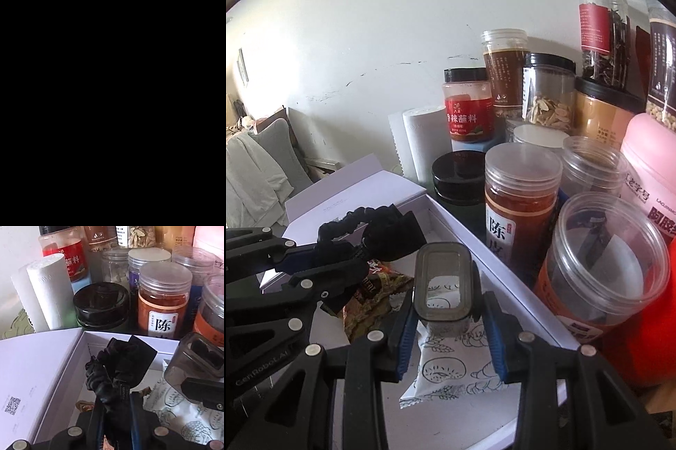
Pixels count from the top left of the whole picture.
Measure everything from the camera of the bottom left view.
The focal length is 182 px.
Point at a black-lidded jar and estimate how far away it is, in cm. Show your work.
Pixel: (101, 304)
Endpoints: (73, 305), (129, 307)
Apparent size = √((129 − 73)² + (307 − 305)²) = 56 px
Actual size ≈ 7.6 cm
Depth = focal length × actual size ÷ apparent size = 182 × 7.6 ÷ 56 = 24.7 cm
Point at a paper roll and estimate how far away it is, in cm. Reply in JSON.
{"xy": [49, 290], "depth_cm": 22.6}
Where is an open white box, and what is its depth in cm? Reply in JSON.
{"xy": [91, 341], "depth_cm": 24.7}
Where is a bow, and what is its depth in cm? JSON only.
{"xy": [120, 363], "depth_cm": 12.9}
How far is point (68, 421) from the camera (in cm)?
21.3
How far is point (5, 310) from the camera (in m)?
0.393
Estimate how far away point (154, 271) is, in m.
0.202
